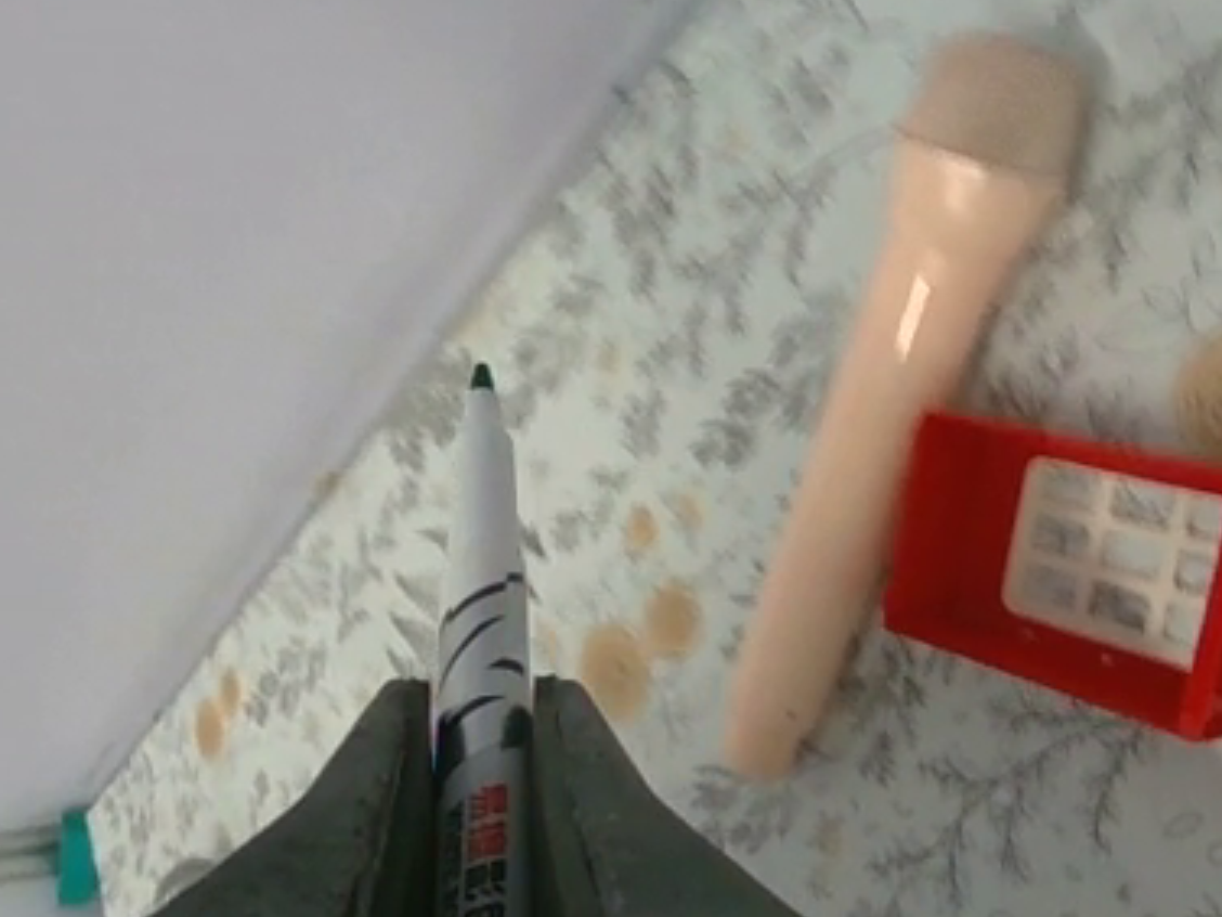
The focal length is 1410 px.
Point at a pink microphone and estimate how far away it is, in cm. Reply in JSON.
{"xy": [905, 391], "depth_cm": 40.2}
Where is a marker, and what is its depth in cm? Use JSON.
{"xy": [482, 551], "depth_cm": 15.4}
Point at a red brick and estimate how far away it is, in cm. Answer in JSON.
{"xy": [1106, 567], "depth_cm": 37.9}
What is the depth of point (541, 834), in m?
0.117
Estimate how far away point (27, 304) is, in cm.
56.0
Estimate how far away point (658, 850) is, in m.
0.097
